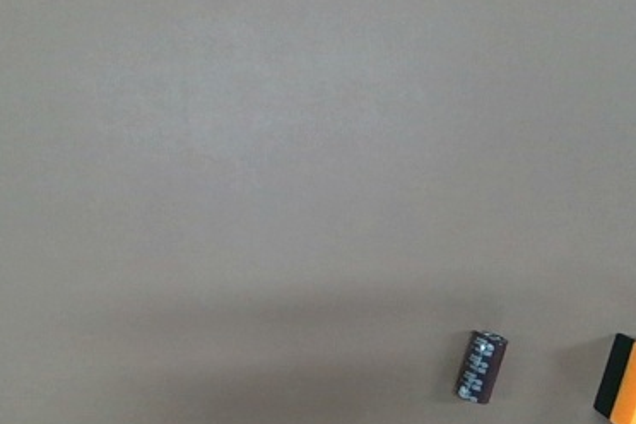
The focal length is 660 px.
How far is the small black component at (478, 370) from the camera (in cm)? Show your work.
Actual span: about 6.5 cm
Endpoints: (470, 401), (490, 332)
Span in pixels = sqrt((490 - 470)^2 + (401 - 332)^2) = 72 px
Depth = focal length * actual span / span in pixels = 660 * 6.5 / 72 = 59.6 cm
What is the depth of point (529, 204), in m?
0.60
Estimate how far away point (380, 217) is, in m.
0.60
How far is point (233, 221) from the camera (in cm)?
60.1
